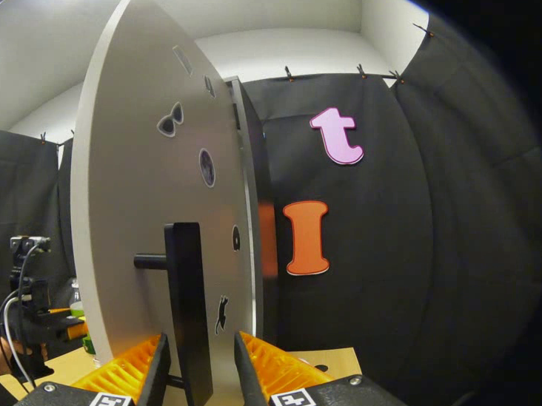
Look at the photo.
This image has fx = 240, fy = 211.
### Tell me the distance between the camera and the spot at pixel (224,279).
Approximately 23.9 cm

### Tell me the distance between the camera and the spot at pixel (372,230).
Approximately 74.7 cm

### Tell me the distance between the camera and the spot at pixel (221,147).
Approximately 28.9 cm

